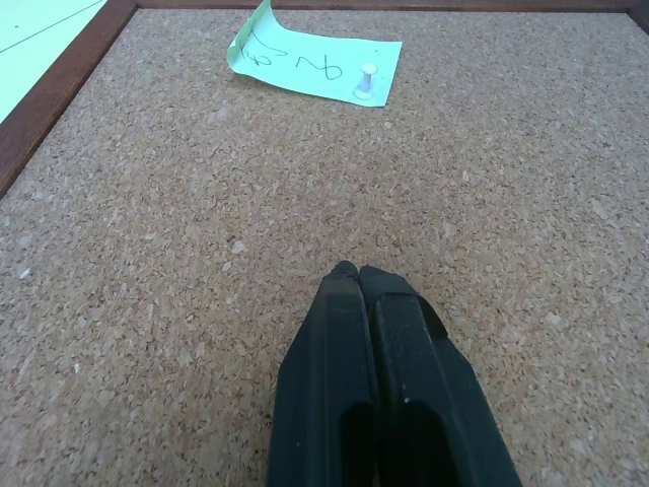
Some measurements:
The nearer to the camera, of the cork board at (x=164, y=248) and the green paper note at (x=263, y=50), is the cork board.
